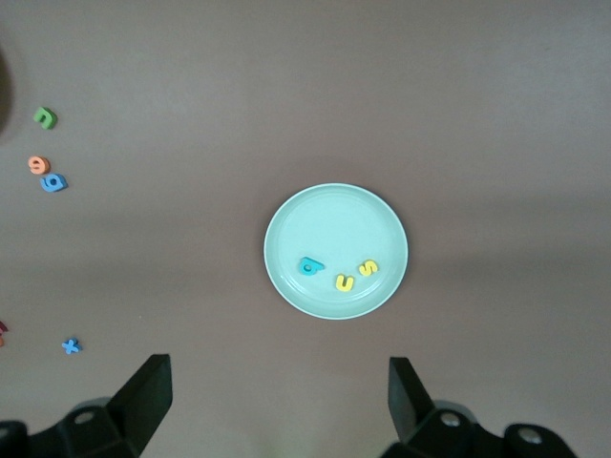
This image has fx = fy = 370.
(1) Is the blue plate at [334, 229] found on the right side of the jaws from the camera's view?
Solution: yes
(2) how far do the fingers have to go forward to get to the blue plate at [334, 229]
I need it in cm. Digits only.
Solution: 36.6
